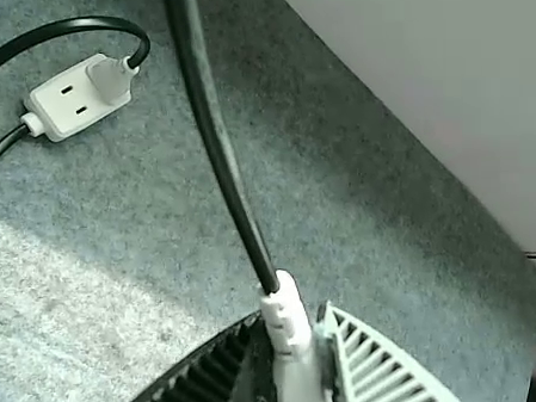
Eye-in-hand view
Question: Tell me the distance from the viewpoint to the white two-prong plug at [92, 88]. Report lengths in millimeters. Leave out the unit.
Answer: 297

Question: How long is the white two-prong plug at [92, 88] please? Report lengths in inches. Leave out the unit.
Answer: 2.5

